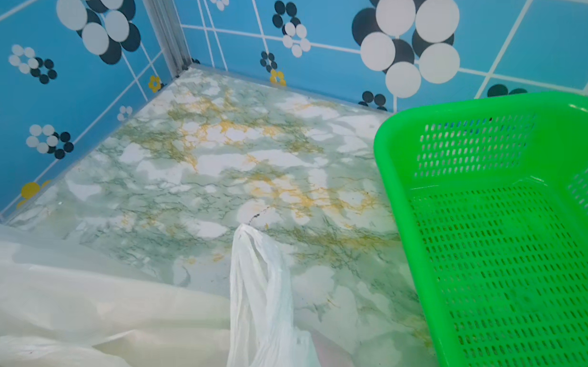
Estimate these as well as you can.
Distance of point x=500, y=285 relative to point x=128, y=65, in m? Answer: 0.69 metres
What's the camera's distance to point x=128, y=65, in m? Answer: 0.64 metres
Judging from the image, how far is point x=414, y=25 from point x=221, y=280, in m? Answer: 0.41 metres
